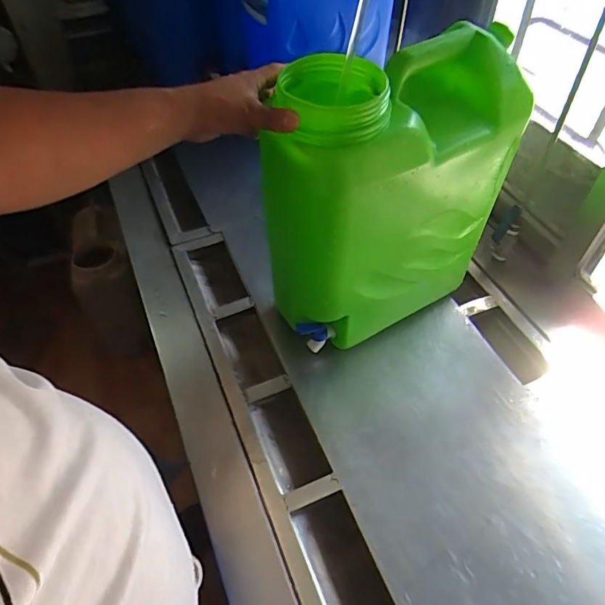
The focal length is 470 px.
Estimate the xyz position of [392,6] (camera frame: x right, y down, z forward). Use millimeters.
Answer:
(194, -640, 1012)

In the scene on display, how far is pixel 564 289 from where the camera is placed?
82.8 centimetres

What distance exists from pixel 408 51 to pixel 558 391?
1.790ft

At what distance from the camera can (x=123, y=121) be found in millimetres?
404

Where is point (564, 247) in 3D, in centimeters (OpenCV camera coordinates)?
(45.0, -9.4, 80.1)

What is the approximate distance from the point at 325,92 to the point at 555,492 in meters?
0.594

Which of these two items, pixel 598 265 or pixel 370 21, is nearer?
pixel 598 265

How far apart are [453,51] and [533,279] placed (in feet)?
1.584

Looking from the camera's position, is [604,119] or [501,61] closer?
[501,61]

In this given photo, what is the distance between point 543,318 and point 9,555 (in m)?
0.886

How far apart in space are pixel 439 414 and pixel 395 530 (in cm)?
17.8

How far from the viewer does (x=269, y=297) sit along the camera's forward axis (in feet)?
2.686

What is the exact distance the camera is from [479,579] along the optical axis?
21.97 inches

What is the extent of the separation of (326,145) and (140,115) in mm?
175

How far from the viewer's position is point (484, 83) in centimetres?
55.8

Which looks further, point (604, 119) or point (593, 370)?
point (604, 119)

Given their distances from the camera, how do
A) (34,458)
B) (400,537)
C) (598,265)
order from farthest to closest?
(598,265) → (400,537) → (34,458)

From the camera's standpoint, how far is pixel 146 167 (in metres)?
1.036

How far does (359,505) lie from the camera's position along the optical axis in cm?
62.2

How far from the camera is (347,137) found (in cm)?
46.0

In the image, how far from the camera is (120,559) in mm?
252

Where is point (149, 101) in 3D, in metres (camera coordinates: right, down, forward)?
(-0.139, -0.183, 0.426)

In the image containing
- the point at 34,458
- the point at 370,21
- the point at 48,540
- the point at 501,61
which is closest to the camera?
the point at 48,540
